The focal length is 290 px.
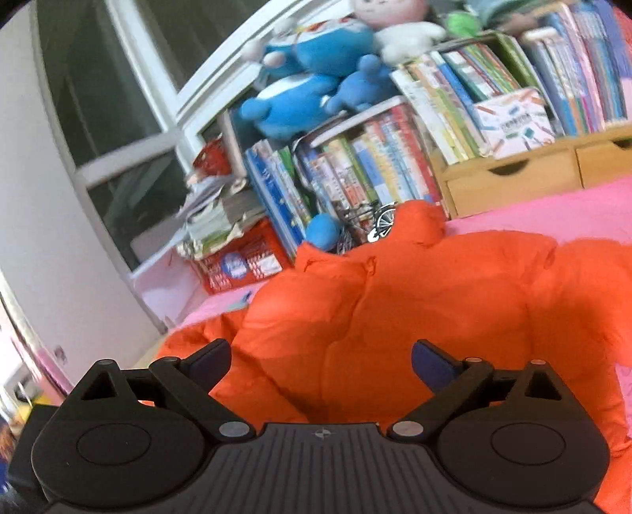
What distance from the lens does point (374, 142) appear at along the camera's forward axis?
1.642ft

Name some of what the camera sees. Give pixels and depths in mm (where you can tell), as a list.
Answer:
- window (118, 98)
- jacket (395, 296): 272 mm

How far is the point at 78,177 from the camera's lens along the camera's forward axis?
580mm

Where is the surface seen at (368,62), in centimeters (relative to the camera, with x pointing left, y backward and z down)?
(-7.7, -40.8, -35.7)

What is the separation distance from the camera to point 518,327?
0.593 feet

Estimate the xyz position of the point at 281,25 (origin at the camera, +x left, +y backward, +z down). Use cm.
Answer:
(9.0, -47.0, -53.3)

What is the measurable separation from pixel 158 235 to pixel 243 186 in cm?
37.0

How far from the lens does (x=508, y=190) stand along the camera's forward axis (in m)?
0.391

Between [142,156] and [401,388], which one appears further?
[142,156]

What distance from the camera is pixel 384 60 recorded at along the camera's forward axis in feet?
1.431

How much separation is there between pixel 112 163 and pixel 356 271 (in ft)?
2.637

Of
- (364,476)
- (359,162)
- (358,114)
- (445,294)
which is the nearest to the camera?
(364,476)

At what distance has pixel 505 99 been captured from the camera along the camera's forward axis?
0.324 metres

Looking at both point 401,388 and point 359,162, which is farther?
point 359,162

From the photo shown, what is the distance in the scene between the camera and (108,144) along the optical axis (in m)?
0.689

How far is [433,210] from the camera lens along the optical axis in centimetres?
34.5

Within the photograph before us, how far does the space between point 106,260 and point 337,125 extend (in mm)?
656

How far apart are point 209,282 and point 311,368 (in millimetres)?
676
